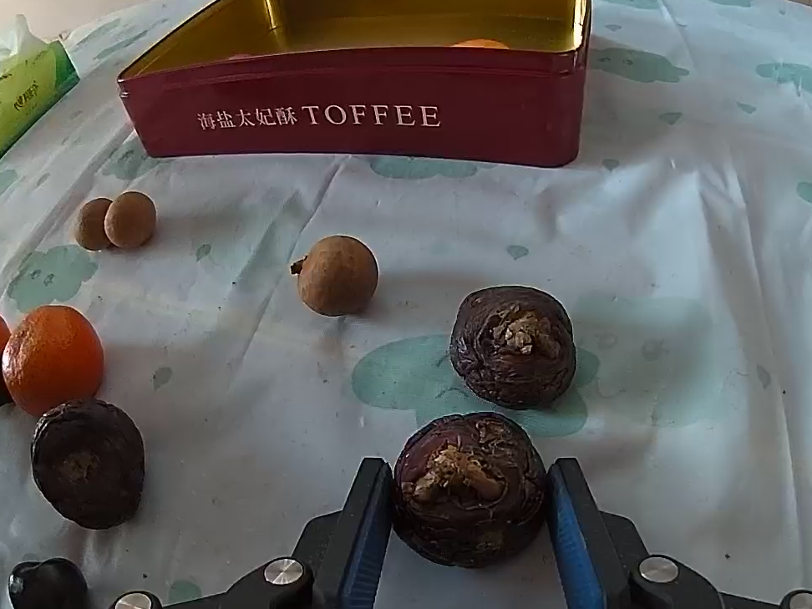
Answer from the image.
### Would the dark purple wrinkled fruit located at (x=468, y=504) go between two walls 6 centimetres apart? (yes/no)
Yes

### Before I do anything, I need to know how wide the brown fruit located at (x=337, y=275) is.
2.5 centimetres

